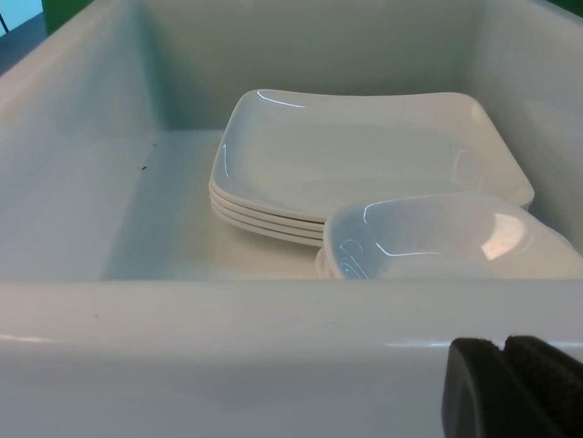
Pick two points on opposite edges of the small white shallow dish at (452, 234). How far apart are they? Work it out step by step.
Physical size ≈ 12.1 cm
Edge pixels: (325, 235), (560, 236)
Apparent size = √((560 − 325)² + (236 − 235)²) = 235 px
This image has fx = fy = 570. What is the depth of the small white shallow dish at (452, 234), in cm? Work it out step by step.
Distance from the camera = focal length × physical size / apparent size = 570 × 12.1 / 235 = 29.3 cm
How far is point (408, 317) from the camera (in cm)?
15.0
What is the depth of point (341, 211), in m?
0.309
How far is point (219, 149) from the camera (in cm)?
45.3
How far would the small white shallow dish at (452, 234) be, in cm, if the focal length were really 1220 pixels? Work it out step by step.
Distance from the camera = focal length × physical size / apparent size = 1220 × 12.1 / 235 = 62.8 cm
